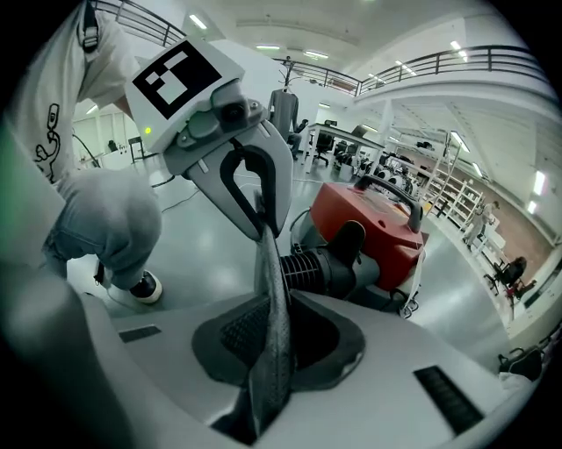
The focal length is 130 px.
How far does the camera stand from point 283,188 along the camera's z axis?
0.125 metres

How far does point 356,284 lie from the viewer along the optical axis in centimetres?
13.0

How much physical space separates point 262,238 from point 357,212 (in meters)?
0.116

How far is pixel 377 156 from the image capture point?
1.758m

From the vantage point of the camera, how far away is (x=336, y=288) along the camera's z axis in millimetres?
125

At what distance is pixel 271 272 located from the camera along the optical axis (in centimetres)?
10.9

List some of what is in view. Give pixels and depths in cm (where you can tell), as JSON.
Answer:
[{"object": "boxy red vacuum cleaner", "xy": [373, 231], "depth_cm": 13.2}, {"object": "black ribbed fitting", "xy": [316, 268], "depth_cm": 12.6}, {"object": "thin grey woven-fabric dust bag", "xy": [270, 288]}, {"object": "glossy grey floor", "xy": [206, 249]}]

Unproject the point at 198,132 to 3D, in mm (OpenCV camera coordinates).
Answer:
(-68, -76, 85)

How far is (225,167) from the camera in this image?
11.3 cm

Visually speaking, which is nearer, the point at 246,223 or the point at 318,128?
the point at 246,223

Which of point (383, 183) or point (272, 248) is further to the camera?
point (383, 183)

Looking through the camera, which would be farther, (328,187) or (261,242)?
(328,187)

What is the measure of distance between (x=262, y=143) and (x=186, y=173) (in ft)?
0.255

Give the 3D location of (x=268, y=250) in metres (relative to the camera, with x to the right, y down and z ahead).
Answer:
(-0.013, 0.024, 0.123)

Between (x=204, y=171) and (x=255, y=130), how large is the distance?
0.202 ft

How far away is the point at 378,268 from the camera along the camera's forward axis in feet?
0.459

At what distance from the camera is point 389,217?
0.158 metres

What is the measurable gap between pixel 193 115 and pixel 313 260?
0.176 m
